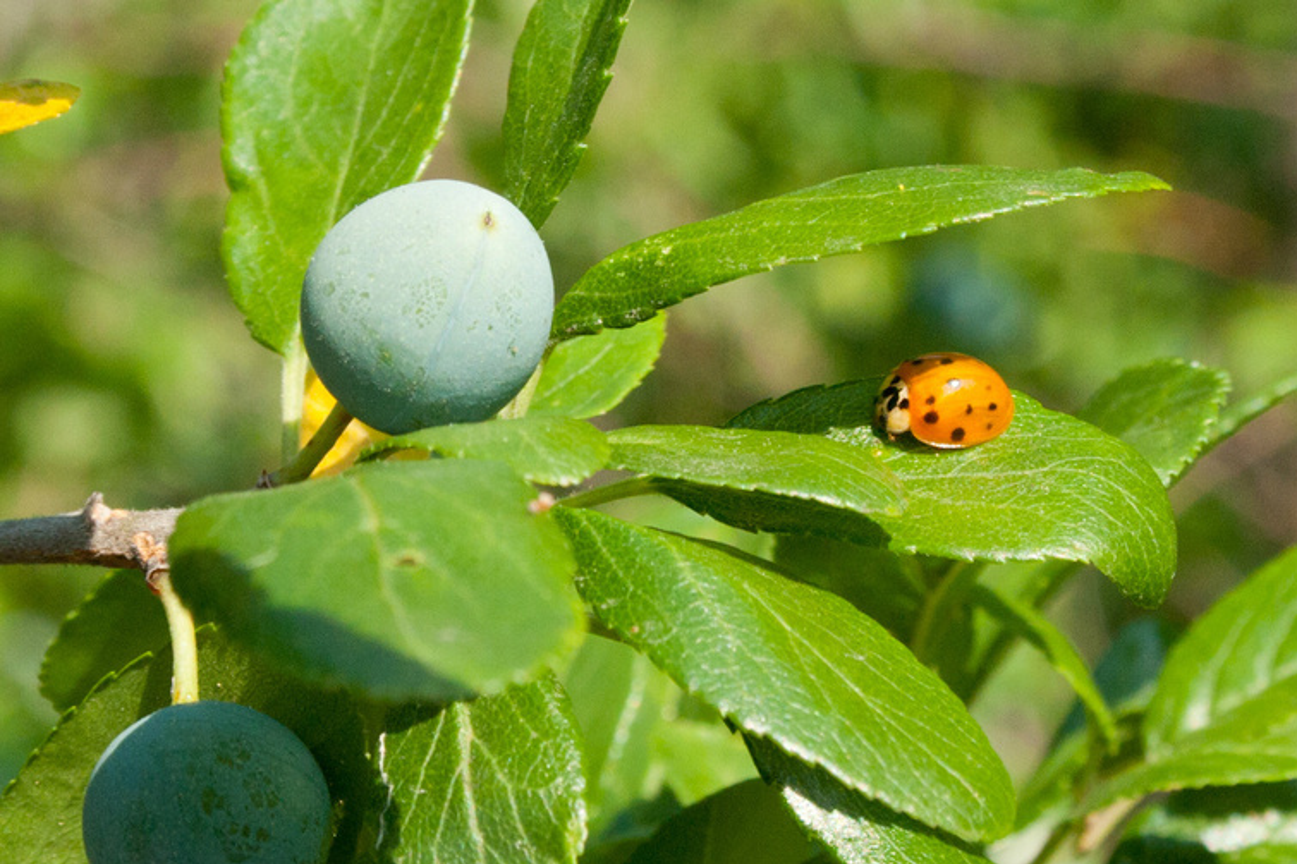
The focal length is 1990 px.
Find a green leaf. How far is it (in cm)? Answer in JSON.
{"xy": [811, 232], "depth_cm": 9.6}
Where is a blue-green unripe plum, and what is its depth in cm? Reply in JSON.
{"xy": [207, 827], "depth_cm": 9.2}
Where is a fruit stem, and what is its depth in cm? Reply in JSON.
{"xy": [181, 643], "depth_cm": 9.5}
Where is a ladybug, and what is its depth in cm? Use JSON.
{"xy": [945, 401], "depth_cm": 10.8}
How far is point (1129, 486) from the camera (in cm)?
9.8
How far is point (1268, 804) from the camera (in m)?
0.14
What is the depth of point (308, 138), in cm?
10.9
